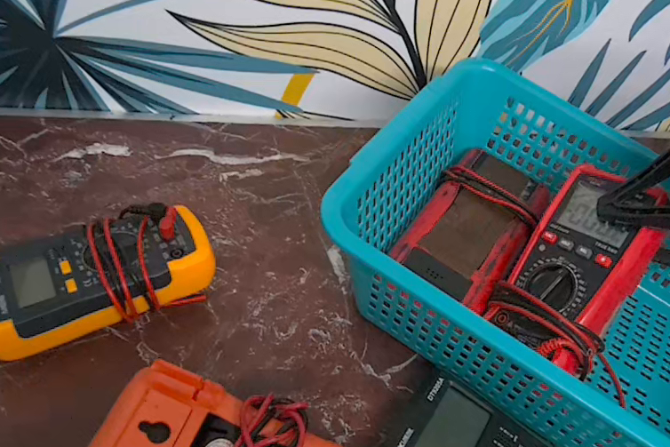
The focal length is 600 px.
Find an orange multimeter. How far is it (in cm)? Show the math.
Pixel: (57, 288)
Edges: (73, 231), (107, 326)
Size in pixels = sqrt((107 - 73)^2 + (326 - 231)^2) = 101 px
Real size: about 6.8 cm
Distance from the camera = focal length * real size / size in pixels = 600 * 6.8 / 101 = 40.4 cm
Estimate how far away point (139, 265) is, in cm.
39.2
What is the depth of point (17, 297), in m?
0.371
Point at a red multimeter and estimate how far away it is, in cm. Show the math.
Pixel: (584, 262)
Edges: (543, 216), (641, 278)
Size in pixels = sqrt((641 - 543)^2 + (278 - 216)^2) = 116 px
Real size: about 8.8 cm
Distance from the camera = focal length * real size / size in pixels = 600 * 8.8 / 116 = 45.5 cm
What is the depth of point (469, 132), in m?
0.561
